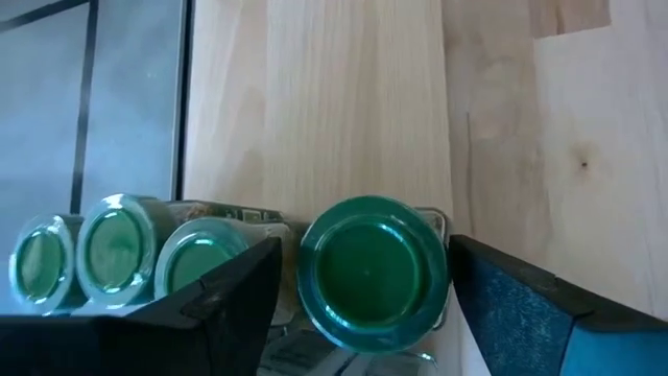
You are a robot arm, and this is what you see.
Depth of the green-lidded spice jar from the viewer, in centimetres? No need to be exact.

9

